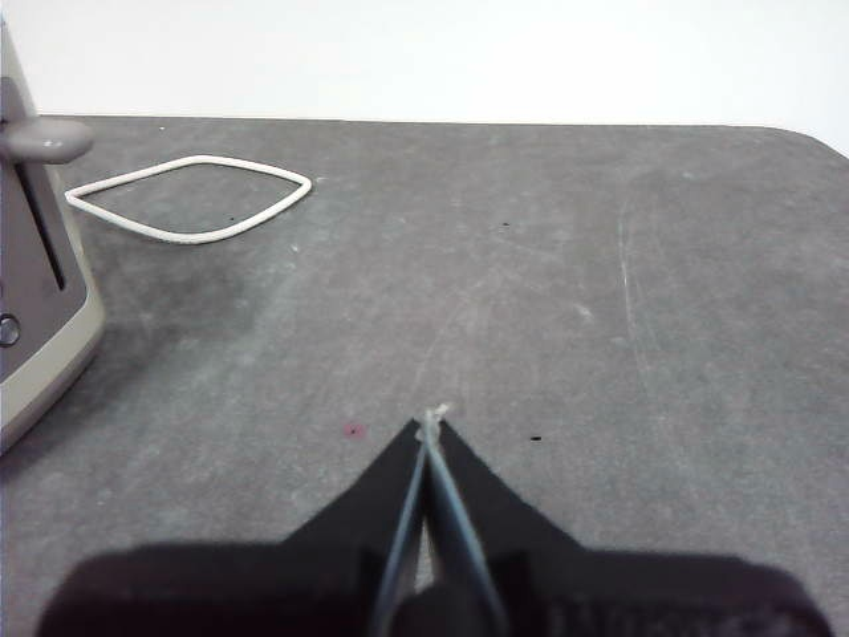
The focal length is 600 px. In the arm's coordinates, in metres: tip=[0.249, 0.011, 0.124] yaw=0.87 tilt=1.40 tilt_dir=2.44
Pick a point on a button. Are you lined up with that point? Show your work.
Button: at (9, 328)
Spot straight below the gripper: below the image
Gap right in the image ≈ -0.180 m
Gap up in the image ≈ 0.117 m
Image right, in the arm's axes = (cos(yaw), sin(yaw)) = (cos(0.87), sin(0.87)) = (0.645, 0.764)
Image up, in the arm's axes = (-sin(yaw), cos(yaw)) = (-0.764, 0.645)
Move = gap right · image right + gap up · image up = -0.180 · (0.645, 0.764) + 0.117 · (-0.764, 0.645) = (-0.205, -0.062) m
Goal = tip + move = (0.249, 0.011) + (-0.205, -0.062) = (0.044, -0.051) m
Distance to move = √((-0.205)² + (-0.062)²) = 0.214 m
Lined up (within 0.02 m)? 0.214 ≥ 0.02, so no
